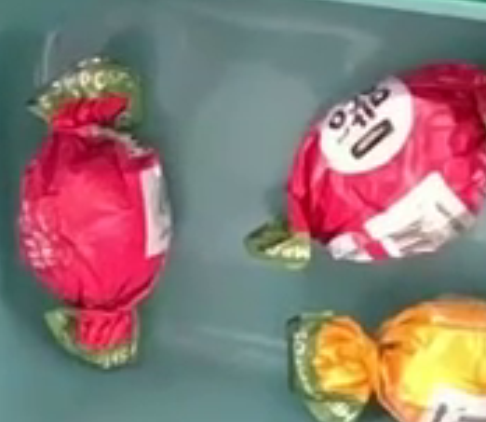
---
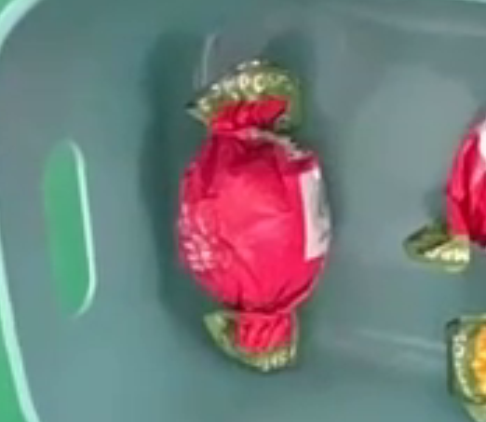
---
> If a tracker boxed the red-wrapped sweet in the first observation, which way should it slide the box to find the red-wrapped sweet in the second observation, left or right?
right
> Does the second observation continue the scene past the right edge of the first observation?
no
